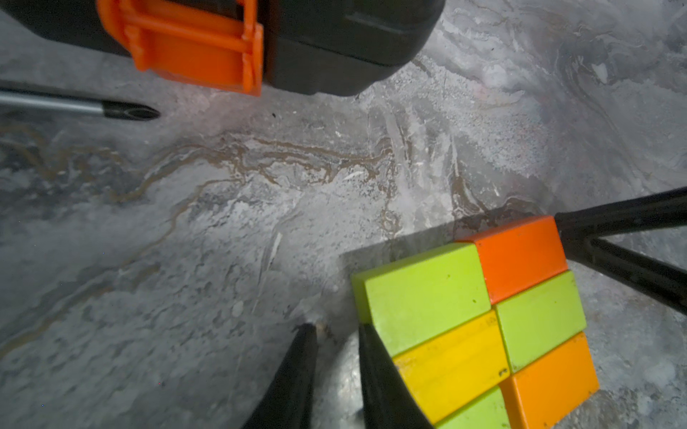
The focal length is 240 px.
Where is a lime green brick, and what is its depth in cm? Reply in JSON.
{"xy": [542, 315], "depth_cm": 11.5}
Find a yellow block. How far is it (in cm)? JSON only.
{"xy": [456, 365], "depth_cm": 9.7}
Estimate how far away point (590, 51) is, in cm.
19.0
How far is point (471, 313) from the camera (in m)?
0.101
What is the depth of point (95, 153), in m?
0.081
